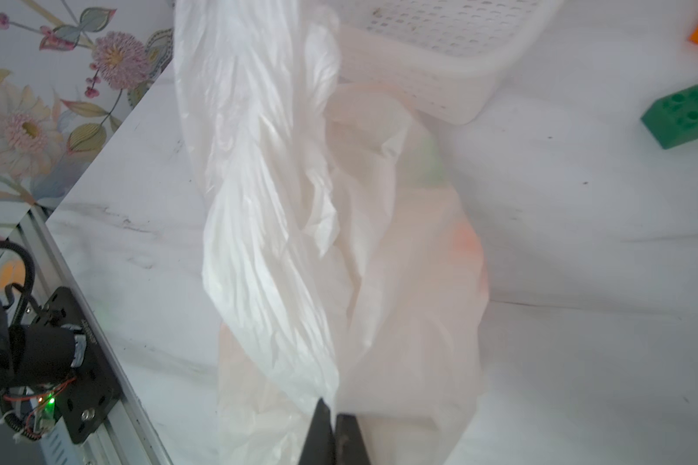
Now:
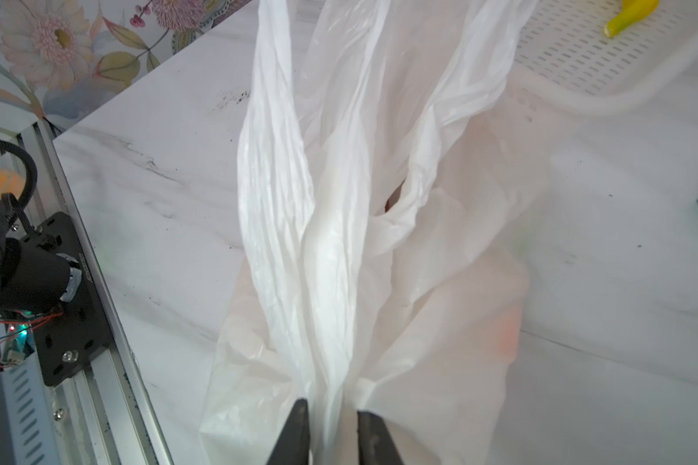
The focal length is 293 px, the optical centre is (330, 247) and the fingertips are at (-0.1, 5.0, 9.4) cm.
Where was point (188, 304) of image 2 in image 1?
[178, 344]
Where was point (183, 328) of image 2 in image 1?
[177, 368]
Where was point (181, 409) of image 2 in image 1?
[188, 442]
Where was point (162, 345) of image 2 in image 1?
[162, 387]
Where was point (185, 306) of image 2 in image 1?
[176, 347]
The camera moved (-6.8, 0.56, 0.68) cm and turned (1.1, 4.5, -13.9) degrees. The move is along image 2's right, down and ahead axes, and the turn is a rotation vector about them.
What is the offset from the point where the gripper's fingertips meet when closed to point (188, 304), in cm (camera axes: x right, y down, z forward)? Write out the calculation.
Same point in image 1: (178, 344)
Lens distortion: small
Without the rotation = (178, 344) rotated by (-1.1, -4.5, 13.9) degrees = (126, 311)
Disparity in x = 126 - 188 = -62 px
Pixels from centre = 126 - 330 = -204 px
Depth = (focal length * move right - pixels from centre * move ahead) / disparity = (293 * (-6.8) - (-204) * 0.68) / (-62) = (-1992.4 - (-138.72)) / (-62) = -1853.68 / (-62) = 29.9 cm
Right of the camera ~ -14.4 cm
Down from the camera ~ 5.5 cm
From the fingertips = (right, down, depth) - fingertips = (-14.4, 5.5, 29.9) - (-0.1, 5.0, 9.4) = (-14.3, 0.5, 20.5) cm
Would the fingertips close on that exact spot? no
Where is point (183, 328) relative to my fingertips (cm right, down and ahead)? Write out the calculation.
Same point in image 1: (177, 368)
Lens distortion: small
Without the rotation = (177, 368) rotated by (-1.1, -4.5, 13.9) degrees = (118, 335)
Disparity in x = 118 - 183 = -65 px
Pixels from centre = 118 - 330 = -212 px
Depth = (focal length * move right - pixels from centre * move ahead) / disparity = (293 * (-6.8) - (-212) * 0.68) / (-65) = (-1992.4 - (-144.16)) / (-65) = -1848.24 / (-65) = 28.4 cm
Right of the camera ~ -14.2 cm
Down from the camera ~ 7.4 cm
From the fingertips = (right, down, depth) - fingertips = (-14.2, 7.4, 28.4) - (-0.1, 5.0, 9.4) = (-14.1, 2.4, 19.0) cm
Would the fingertips close on that exact spot? no
